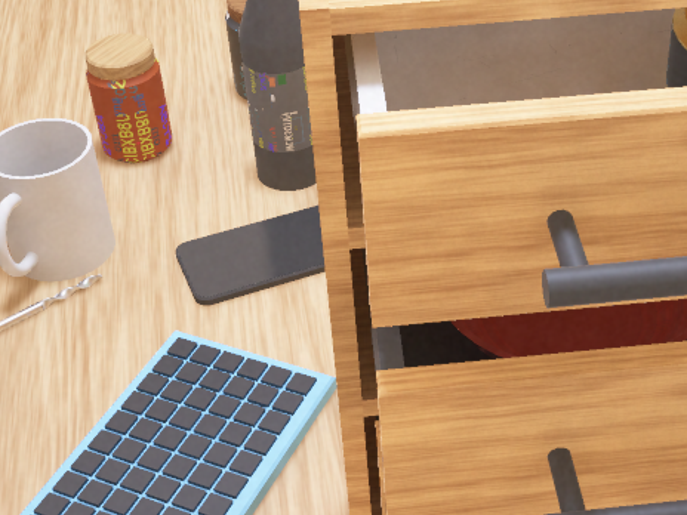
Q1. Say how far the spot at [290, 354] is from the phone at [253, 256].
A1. 10.9cm.

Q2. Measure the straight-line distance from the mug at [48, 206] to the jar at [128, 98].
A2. 15.5cm.

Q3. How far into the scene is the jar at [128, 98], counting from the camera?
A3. 104.6cm.

